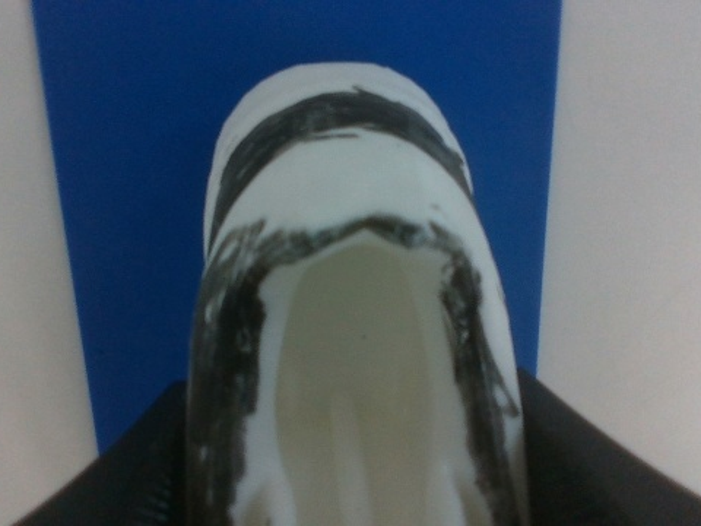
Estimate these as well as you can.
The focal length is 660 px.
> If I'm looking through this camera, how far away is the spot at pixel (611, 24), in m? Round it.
about 0.12m
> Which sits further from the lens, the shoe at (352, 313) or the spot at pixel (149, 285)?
the spot at pixel (149, 285)
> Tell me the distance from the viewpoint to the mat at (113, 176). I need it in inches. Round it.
about 5in
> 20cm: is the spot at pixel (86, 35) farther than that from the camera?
no
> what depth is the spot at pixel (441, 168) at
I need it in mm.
about 124mm
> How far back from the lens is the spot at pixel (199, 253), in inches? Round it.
about 5in
